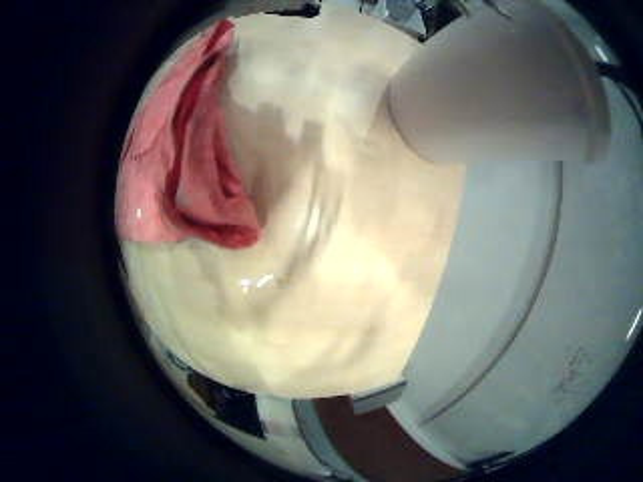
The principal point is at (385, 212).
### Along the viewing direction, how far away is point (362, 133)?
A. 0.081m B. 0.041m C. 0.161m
C.

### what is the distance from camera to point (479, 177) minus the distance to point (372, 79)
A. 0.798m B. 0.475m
B.

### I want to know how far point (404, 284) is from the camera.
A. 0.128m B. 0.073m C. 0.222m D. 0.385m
C.

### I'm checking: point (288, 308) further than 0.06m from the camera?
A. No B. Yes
B.

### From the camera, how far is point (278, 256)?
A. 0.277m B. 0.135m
B.

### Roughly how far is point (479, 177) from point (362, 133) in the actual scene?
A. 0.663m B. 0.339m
A.

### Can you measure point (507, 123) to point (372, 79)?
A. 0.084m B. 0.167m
B.

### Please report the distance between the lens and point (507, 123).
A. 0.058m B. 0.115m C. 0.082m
C.

